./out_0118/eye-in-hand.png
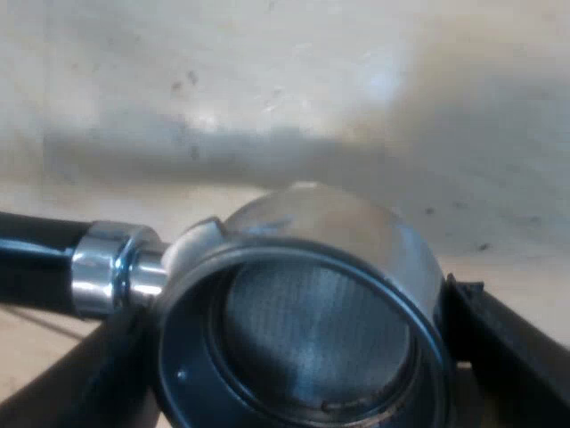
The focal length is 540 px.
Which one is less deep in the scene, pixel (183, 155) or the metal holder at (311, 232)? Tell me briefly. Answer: It's the metal holder at (311, 232).
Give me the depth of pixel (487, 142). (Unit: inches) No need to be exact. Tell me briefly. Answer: Maybe 7 inches.
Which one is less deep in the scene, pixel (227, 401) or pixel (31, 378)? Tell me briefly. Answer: pixel (227, 401)
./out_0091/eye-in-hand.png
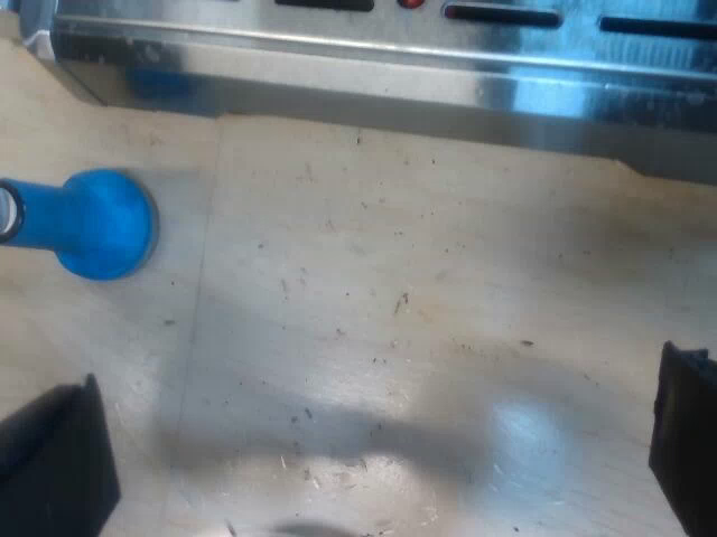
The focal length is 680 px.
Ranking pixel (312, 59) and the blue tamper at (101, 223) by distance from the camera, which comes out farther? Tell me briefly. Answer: The farther one is the blue tamper at (101, 223).
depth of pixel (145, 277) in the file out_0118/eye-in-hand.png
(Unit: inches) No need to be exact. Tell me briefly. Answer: Looks like 5 inches.
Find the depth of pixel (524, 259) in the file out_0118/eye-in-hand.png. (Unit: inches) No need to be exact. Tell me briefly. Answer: About 7 inches.
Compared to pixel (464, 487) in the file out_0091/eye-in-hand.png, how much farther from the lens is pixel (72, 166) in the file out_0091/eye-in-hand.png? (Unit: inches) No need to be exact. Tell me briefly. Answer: I'd say 2 inches.
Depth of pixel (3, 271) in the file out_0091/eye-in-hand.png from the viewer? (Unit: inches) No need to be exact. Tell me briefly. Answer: The camera is 13 inches from pixel (3, 271) in the file out_0091/eye-in-hand.png.
